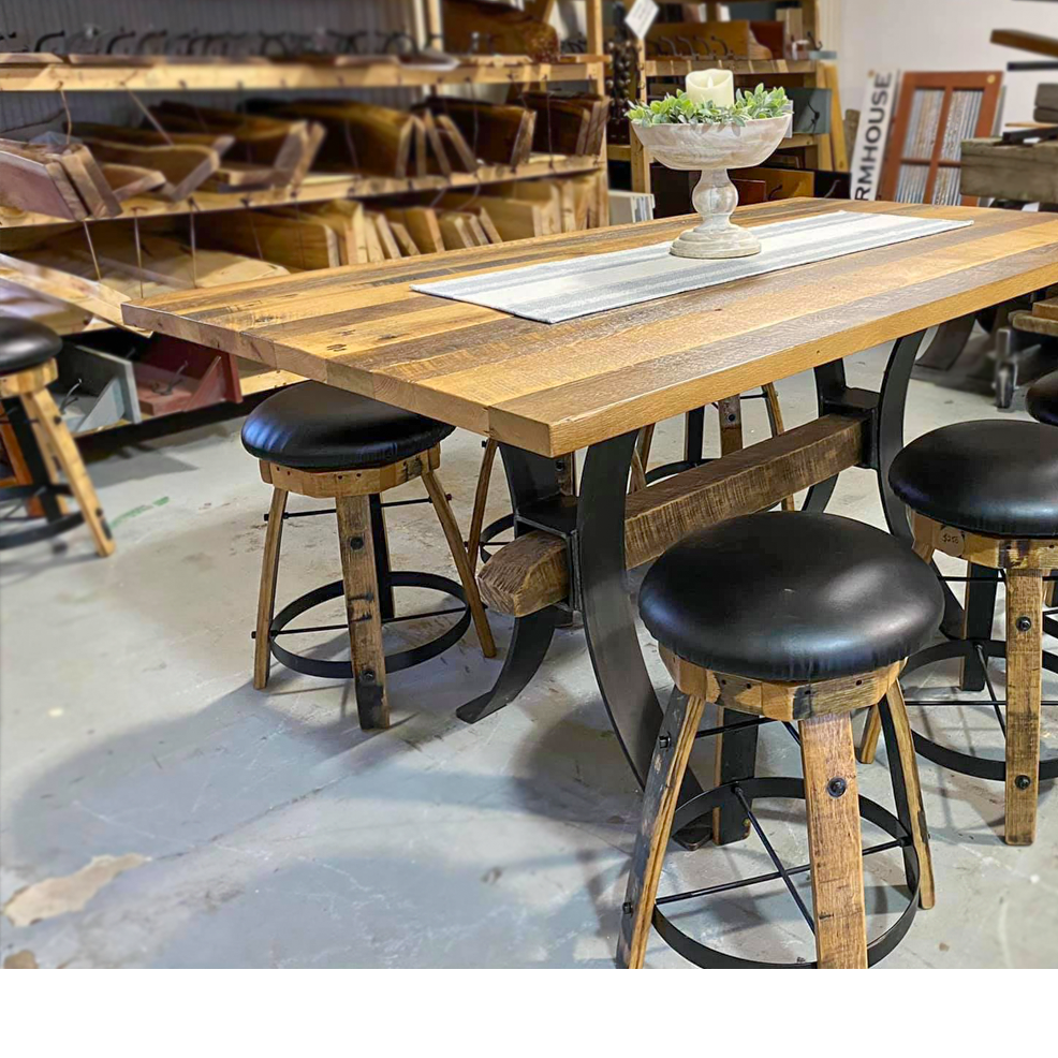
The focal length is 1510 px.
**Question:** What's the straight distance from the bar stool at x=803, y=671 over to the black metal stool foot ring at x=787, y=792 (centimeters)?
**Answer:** about 44.9 cm

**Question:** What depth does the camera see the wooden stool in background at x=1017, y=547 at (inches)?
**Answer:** about 89.0 in

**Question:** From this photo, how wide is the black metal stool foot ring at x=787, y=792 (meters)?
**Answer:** about 0.385 m

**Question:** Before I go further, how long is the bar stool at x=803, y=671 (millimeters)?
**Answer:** about 589 mm

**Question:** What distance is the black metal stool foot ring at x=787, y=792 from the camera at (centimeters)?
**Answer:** about 226.1 cm

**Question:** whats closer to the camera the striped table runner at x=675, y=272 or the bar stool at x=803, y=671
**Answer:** the bar stool

